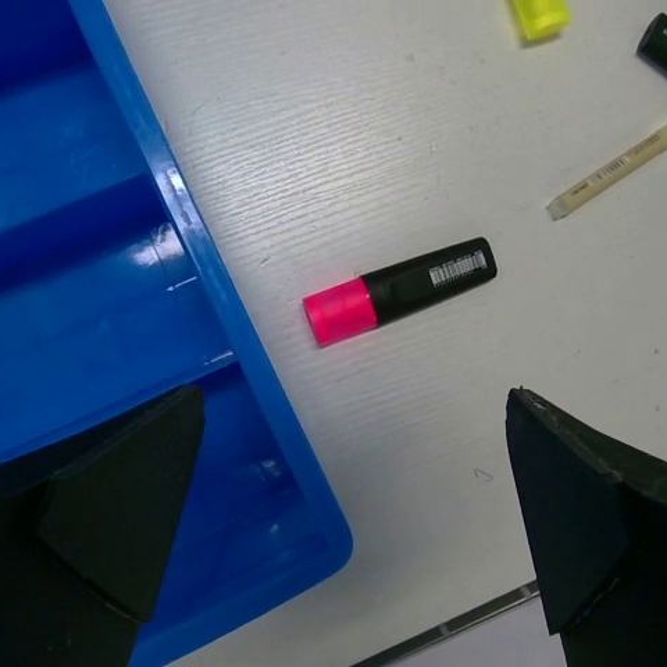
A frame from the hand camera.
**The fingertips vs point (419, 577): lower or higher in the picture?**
Higher.

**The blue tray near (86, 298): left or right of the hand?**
left

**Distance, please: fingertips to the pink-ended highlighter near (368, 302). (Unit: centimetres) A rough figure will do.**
13

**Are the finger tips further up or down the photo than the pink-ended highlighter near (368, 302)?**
Down.

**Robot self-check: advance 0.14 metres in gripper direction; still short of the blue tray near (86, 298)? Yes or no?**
No.

